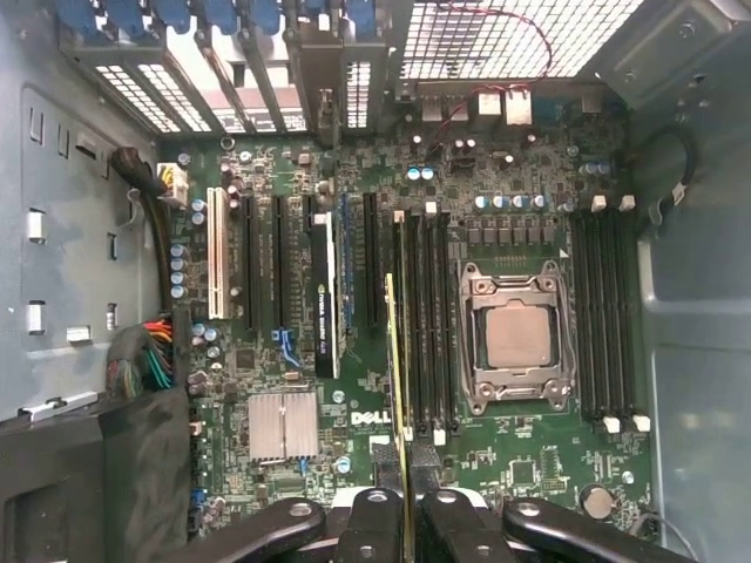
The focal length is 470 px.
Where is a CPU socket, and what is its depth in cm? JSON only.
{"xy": [514, 343], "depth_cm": 31.1}
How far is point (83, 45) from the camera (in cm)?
20.9
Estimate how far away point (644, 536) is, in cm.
30.8
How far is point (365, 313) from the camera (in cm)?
31.5
